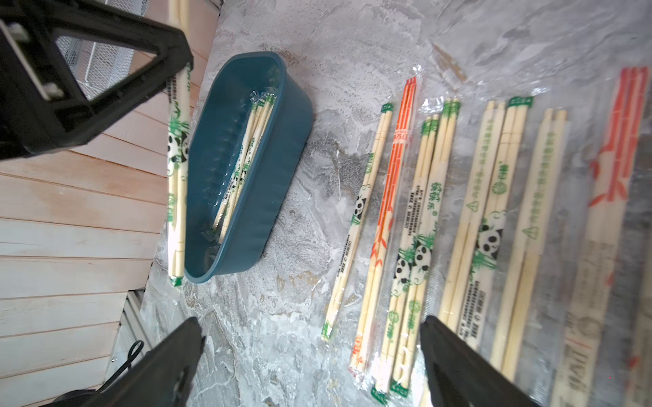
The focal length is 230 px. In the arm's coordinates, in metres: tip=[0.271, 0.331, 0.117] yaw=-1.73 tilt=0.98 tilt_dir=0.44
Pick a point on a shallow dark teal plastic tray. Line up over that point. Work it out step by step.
Shallow dark teal plastic tray: at (254, 71)
Where the gripper would land: (401, 306)
Error right in the picture ≈ -0.146 m
Error up in the picture ≈ 0.255 m
Picture right, in the arm's axes = (cos(yaw), sin(yaw)) = (cos(-1.73), sin(-1.73)) = (-0.159, -0.987)
Picture up, in the arm's axes = (-sin(yaw), cos(yaw)) = (0.987, -0.159)
Move = error right * picture right + error up * picture up = -0.146 * (-0.159, -0.987) + 0.255 * (0.987, -0.159) = (0.275, 0.104) m
Goal = tip + move = (0.271, 0.331) + (0.275, 0.104) = (0.546, 0.435) m
Length of the move = sqrt(0.275^2 + 0.104^2) = 0.294 m
Lined up to begin with (within 0.02 m)? 0.294 >= 0.02, so no
